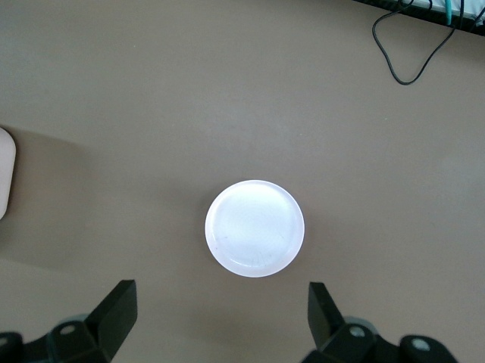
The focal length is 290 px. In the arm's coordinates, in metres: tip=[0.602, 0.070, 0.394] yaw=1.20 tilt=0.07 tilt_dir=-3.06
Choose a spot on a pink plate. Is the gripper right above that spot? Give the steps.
Pink plate: at (254, 226)
Spot straight below the gripper: (242, 202)
Gap right in the image ≈ 0.021 m
Gap up in the image ≈ -0.046 m
Image right, in the arm's axes = (cos(yaw), sin(yaw)) = (cos(1.20), sin(1.20)) = (0.362, 0.932)
Image up, in the arm's axes = (-sin(yaw), cos(yaw)) = (-0.932, 0.362)
Move = gap right · image right + gap up · image up = 0.021 · (0.362, 0.932) + (-0.046) · (-0.932, 0.362) = (0.050, 0.003) m
New position = tip + move = (0.602, 0.070) + (0.050, 0.003) = (0.652, 0.073) m
Distance to move = √(0.050² + 0.003²) = 0.050 m
Lined up (within 0.02 m)? 0.050 ≥ 0.02, so no
